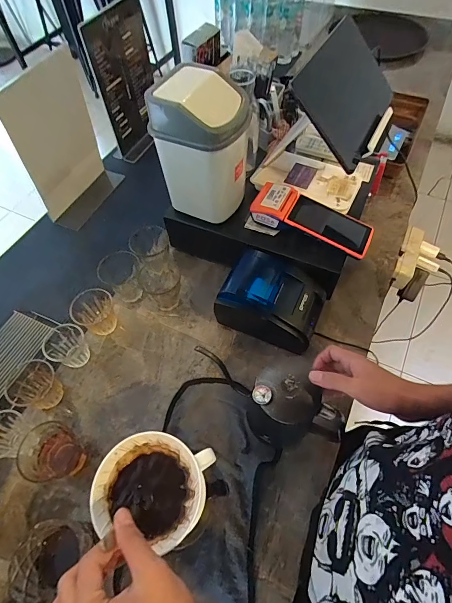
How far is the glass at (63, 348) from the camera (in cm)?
61.3
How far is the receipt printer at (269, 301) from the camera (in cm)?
62.8
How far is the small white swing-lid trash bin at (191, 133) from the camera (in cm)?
59.0
